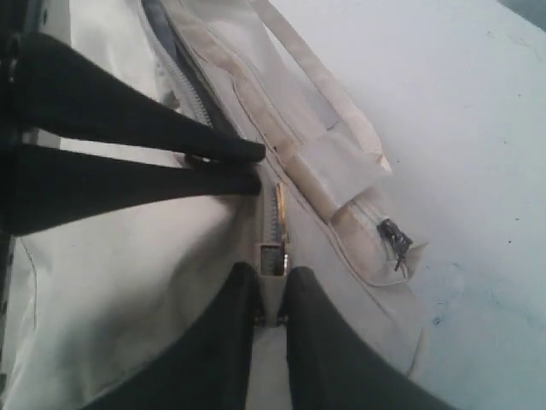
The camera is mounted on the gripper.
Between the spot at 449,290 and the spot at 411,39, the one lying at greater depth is the spot at 411,39.
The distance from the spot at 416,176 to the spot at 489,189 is 6.4 cm.
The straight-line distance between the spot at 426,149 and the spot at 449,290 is 12.8 cm.
